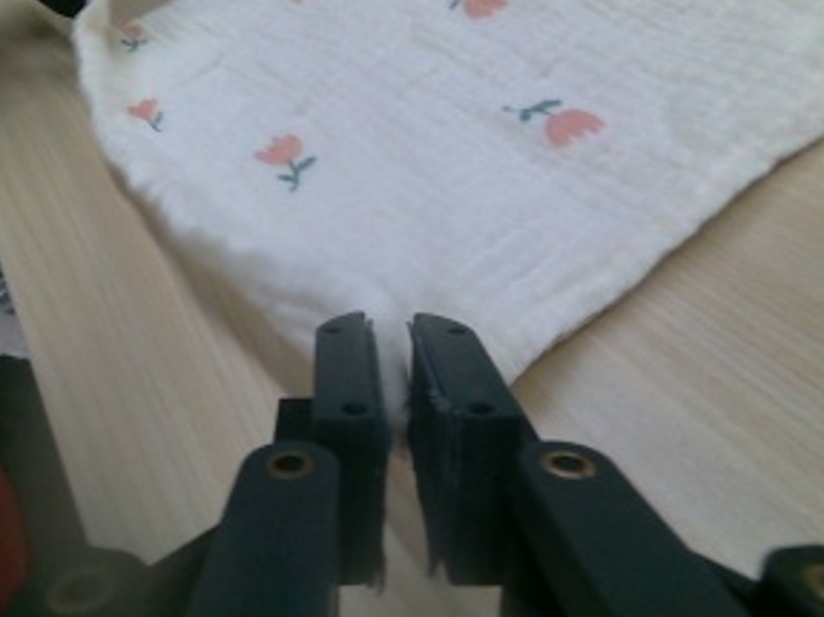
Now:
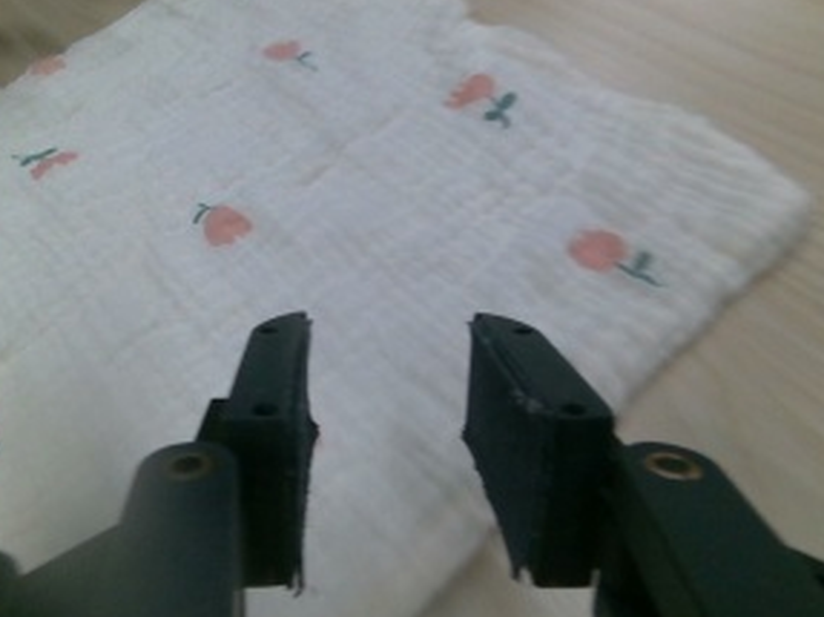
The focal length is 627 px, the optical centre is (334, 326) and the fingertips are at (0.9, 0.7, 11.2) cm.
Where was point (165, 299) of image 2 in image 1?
[440, 55]
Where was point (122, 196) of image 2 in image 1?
[378, 1]
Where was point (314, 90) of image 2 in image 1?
out of view
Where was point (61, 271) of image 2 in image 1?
[339, 51]
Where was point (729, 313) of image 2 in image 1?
out of view
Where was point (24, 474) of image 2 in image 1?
[341, 173]
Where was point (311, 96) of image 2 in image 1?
out of view
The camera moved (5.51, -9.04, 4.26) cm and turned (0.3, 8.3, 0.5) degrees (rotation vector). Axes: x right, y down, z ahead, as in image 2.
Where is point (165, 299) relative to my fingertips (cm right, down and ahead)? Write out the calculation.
In image 1: (440, 55)
Lens distortion: small
With the camera's turn undone = (440, 55) rotated by (-0.3, -8.3, -0.5) degrees = (346, 62)
Shift in y = 62 - 299 = -237 px
Pixels from centre = 62 - 326 = -264 px
Depth = (focal length × move down - pixels from centre × move ahead) / shift = (627 × (-9.04) - (-264) × 4.26) / (-237) = (-5668.08 - (-1124.64)) / (-237) = -4543.44 / (-237) = 19.2 cm
Right of the camera = (x - centre x) × depth / focal length = (165 - 334) × 19.2 / 627 = -5.2 cm
Down from the camera = (y - centre y) × depth / focal length = (299 - 326) × 19.2 / 627 = -0.8 cm
From the fingertips = (right, down, depth) - fingertips = (-5.2, -0.8, 19.2) - (0.9, 0.7, 11.2) = (-6.1, -1.5, 8.0) cm
Would closing now pinch that exact spot? no
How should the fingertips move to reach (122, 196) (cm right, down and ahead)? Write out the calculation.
In image 1: (378, 1)
Lens distortion: small
With the camera's turn undone = (378, 1) rotated by (-0.3, -8.3, -0.5) degrees = (284, 5)
Shift in y = 5 - 196 = -191 px
Pixels from centre = 5 - 326 = -321 px
Depth = (focal length × move down - pixels from centre × move ahead) / shift = (627 × (-9.04) - (-321) × 4.26) / (-191) = (-5668.08 - (-1367.46)) / (-191) = -4300.62 / (-191) = 22.5 cm
Right of the camera = (x - centre x) × depth / focal length = (122 - 334) × 22.5 / 627 = -7.6 cm
Down from the camera = (y - centre y) × depth / focal length = (196 - 326) × 22.5 / 627 = -4.7 cm
From the fingertips = (right, down, depth) - fingertips = (-7.6, -4.7, 22.5) - (0.9, 0.7, 11.2) = (-8.5, -5.4, 11.3) cm
Would closing now pinch that exact spot? no
